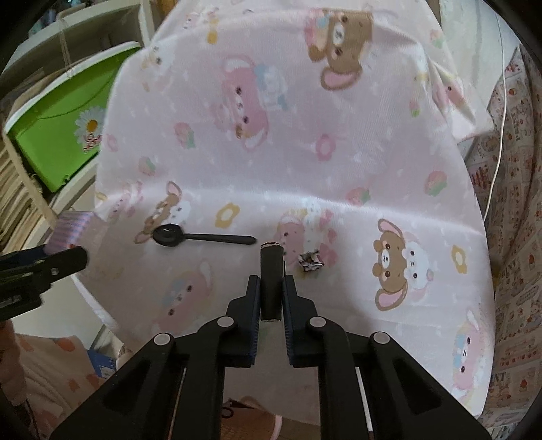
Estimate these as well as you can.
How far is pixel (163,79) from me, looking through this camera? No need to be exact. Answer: 15 cm.
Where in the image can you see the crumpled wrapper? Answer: (310,261)
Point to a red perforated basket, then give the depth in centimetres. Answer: No red perforated basket visible.
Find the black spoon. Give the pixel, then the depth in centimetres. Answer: (203,237), 20 cm
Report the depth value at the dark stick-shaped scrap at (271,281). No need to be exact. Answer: 12 cm.
